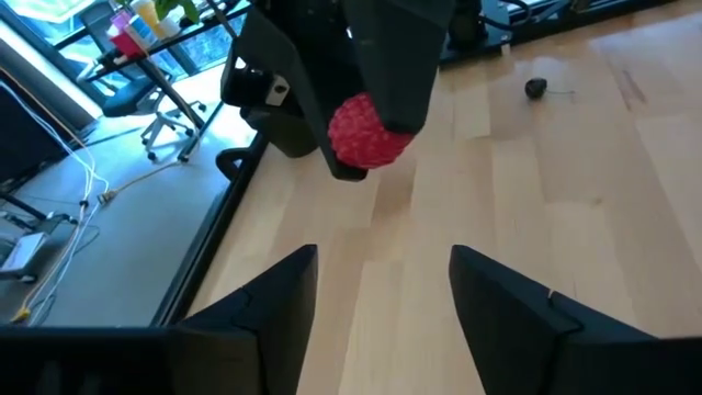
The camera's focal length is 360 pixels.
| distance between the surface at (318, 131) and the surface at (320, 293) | 30.0 centimeters |
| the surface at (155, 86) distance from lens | 301.9 centimeters |
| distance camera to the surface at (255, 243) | 50.0 centimeters |
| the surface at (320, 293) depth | 39.8 centimeters |
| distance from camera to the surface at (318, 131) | 12.8 centimeters |
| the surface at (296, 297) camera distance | 7.9 centimeters |
